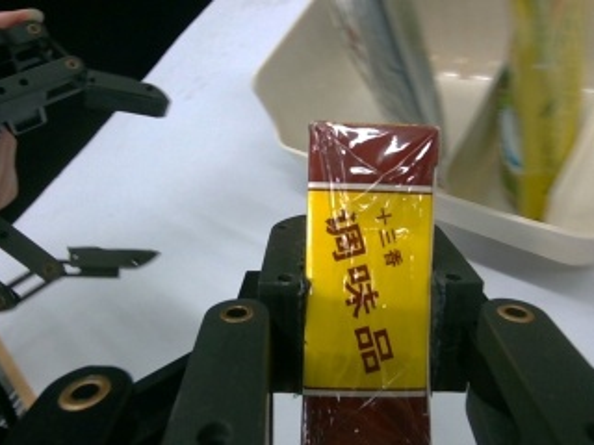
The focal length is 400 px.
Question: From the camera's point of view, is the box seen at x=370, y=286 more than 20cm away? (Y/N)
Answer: N

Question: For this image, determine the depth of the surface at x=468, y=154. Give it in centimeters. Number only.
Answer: 22.2

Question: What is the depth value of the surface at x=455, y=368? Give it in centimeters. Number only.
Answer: 7.9

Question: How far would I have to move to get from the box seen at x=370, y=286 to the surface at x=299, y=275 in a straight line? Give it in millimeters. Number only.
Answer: 14

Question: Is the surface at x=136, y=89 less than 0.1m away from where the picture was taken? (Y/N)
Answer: N

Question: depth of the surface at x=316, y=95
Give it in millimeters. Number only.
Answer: 314

